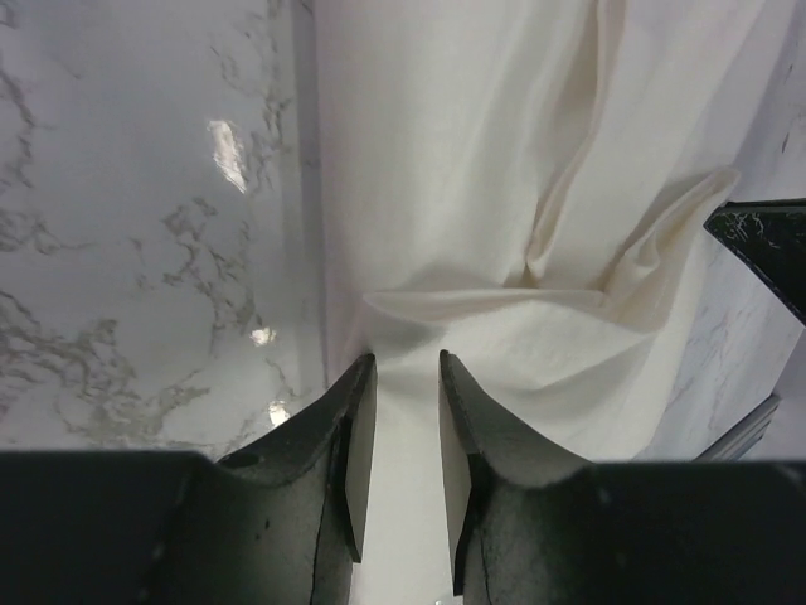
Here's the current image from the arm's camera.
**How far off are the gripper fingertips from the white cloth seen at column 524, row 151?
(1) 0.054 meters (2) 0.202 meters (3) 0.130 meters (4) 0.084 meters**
(4)

